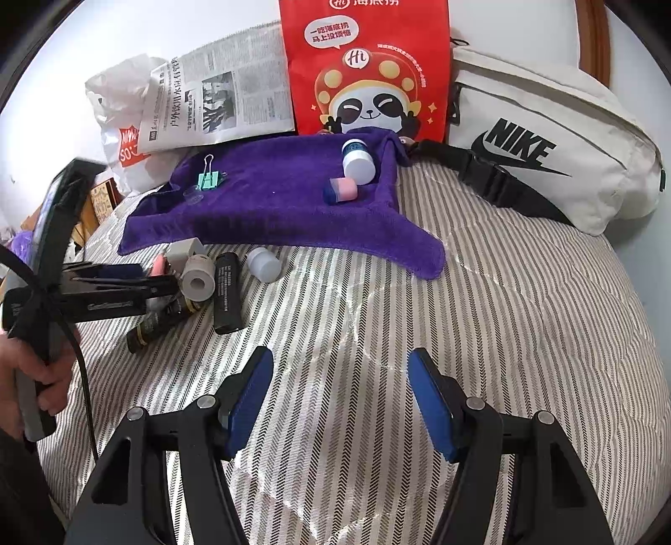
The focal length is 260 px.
1. What depth does the camera see pixel [273, 163] at (centimeters)? Answer in JSON.
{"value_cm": 35.3}
2. From where this photo was taken, how far away is the striped bed located at [482, 335] (centimeters)? Answer in JSON.
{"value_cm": 15.4}
3. the depth at the newspaper located at [222, 100] (centimeters)? Answer in JSON.
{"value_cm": 30.7}
4. Judging from the image, how far is the striped bed located at [482, 335] from pixel [165, 159] (centimeters)? Answer in JSON.
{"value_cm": 54.7}
